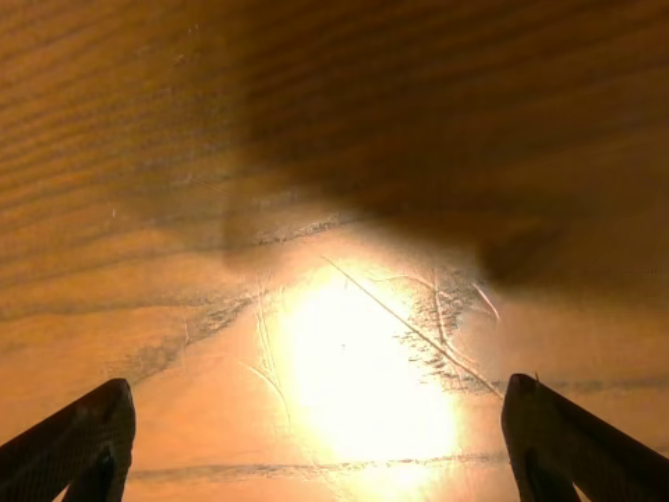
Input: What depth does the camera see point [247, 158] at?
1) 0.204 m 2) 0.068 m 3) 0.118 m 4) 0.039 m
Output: 3
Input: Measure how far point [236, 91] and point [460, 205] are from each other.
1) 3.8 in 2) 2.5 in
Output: 2
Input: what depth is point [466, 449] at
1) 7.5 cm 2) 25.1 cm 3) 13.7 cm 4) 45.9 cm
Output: 3
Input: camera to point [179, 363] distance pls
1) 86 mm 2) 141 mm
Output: 2
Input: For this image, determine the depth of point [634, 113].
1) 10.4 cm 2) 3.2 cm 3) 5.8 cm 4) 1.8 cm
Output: 1
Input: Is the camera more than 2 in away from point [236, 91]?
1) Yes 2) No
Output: 1
